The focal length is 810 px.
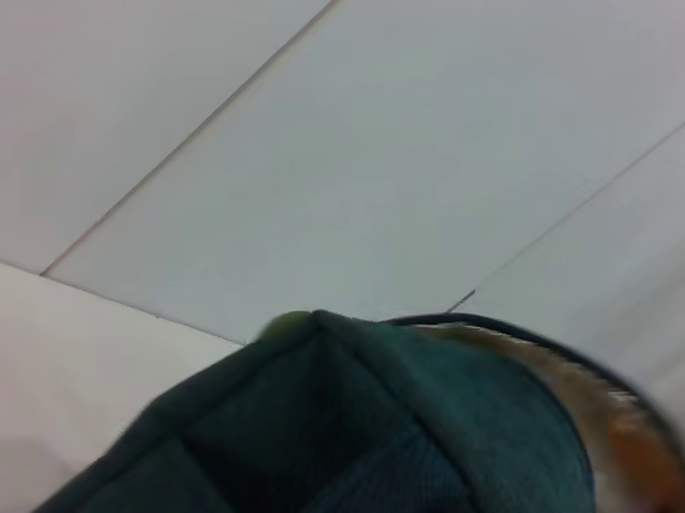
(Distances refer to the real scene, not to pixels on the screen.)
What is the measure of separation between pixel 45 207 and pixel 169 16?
12.5 cm

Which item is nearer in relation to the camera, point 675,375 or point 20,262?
point 20,262

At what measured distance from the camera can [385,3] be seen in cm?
42.6

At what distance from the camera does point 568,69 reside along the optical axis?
542mm

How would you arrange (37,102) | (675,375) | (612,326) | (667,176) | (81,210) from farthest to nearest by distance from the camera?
(675,375) → (612,326) → (667,176) → (81,210) → (37,102)

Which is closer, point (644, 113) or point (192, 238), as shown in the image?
point (192, 238)

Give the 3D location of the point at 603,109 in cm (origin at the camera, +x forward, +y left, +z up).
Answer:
(59.9, -19.0, 10.7)

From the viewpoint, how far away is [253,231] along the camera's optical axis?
52.2cm

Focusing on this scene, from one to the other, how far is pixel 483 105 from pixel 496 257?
0.207 metres

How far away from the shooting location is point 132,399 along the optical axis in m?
0.455

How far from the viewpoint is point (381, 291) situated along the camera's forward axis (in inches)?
26.08

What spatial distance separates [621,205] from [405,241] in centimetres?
24.1

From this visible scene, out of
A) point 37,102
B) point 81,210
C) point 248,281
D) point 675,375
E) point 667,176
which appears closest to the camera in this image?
point 37,102

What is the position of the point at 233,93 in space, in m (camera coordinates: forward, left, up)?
(0.425, 0.057, 0.085)

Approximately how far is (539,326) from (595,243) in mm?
138

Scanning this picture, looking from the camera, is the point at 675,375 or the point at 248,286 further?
the point at 675,375

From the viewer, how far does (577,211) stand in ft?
2.331

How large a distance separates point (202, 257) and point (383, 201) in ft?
0.430

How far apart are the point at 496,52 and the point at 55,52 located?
259 mm

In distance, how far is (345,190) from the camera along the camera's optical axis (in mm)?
532

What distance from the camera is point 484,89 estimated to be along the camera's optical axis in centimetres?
51.8

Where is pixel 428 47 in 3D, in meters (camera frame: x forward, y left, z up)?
(0.465, -0.049, 0.119)

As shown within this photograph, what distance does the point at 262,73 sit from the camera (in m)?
0.424
